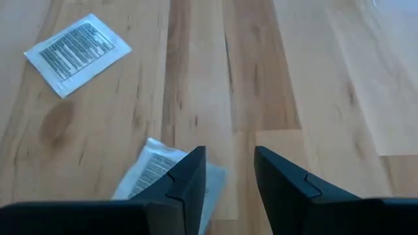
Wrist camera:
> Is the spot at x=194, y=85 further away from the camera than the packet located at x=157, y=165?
yes
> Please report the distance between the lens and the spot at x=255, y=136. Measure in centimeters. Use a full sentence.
The spot at x=255, y=136 lies at roughly 13.3 cm from the camera.
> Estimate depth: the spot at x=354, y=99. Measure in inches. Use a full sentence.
From where the picture was taken, the spot at x=354, y=99 is about 5.6 in away.
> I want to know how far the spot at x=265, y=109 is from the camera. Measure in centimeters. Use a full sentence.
The spot at x=265, y=109 appears at a camera distance of 14.0 cm.
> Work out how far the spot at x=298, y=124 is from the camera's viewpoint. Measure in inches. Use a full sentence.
The camera sees the spot at x=298, y=124 at a depth of 5.3 in.
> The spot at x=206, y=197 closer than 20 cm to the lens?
yes
